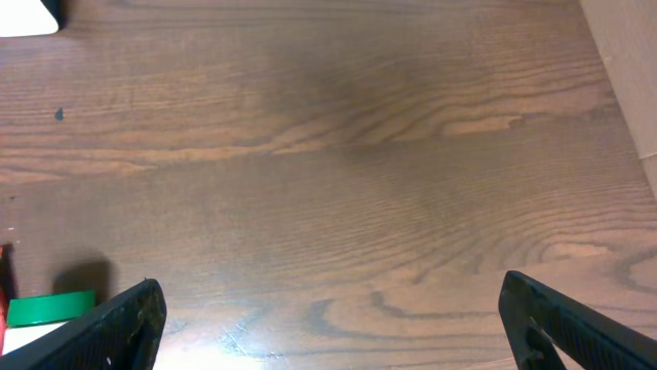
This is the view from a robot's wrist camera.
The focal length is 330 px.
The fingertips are 11.7 inches off the tabletop.
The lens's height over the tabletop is 15.6 inches.
